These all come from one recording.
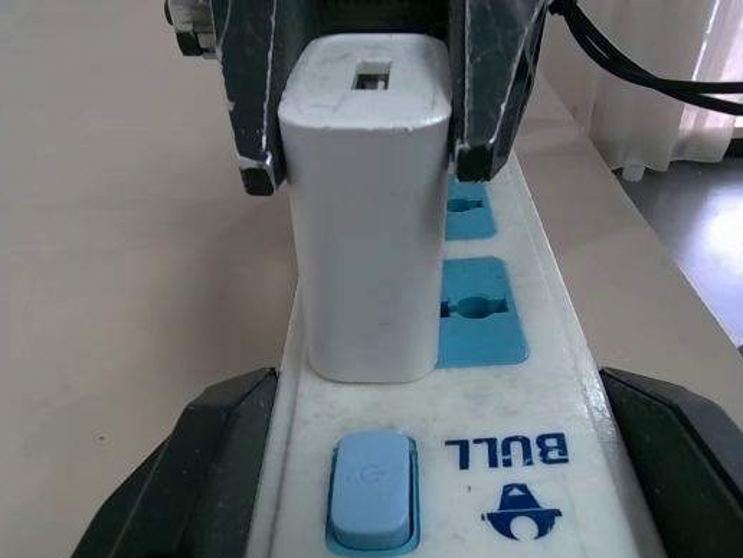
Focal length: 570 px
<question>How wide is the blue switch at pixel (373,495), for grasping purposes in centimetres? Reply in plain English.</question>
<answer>It's about 1.1cm across.</answer>
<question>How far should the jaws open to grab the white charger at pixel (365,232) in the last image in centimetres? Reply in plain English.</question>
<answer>I'd estimate 2.0cm.</answer>
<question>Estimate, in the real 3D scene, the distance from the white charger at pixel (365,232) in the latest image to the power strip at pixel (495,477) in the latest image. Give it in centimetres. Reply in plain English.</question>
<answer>Looks like 3.7cm.</answer>
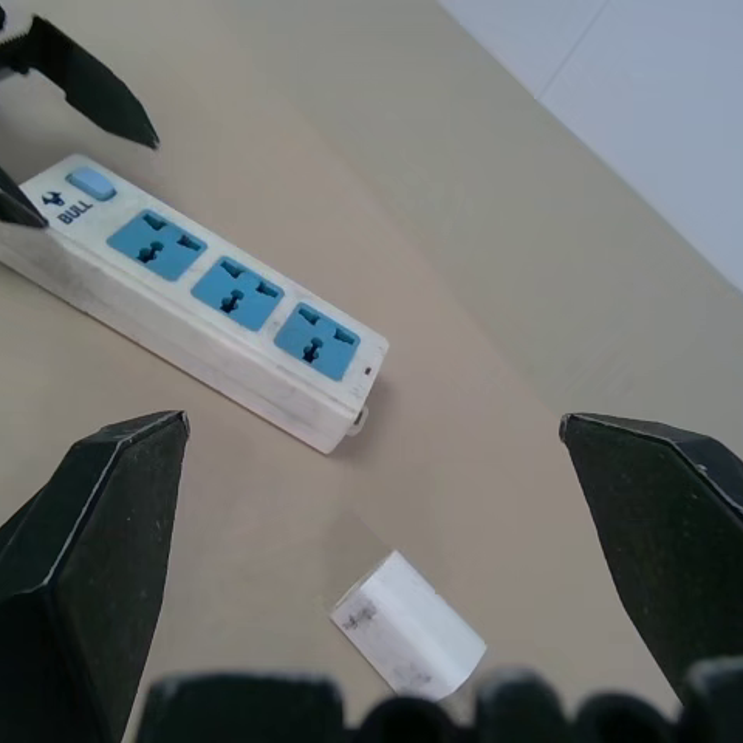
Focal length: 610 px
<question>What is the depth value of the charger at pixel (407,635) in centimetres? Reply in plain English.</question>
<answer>About 20.6cm.</answer>
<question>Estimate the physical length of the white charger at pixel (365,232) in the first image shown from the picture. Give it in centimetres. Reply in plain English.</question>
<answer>About 5.4cm.</answer>
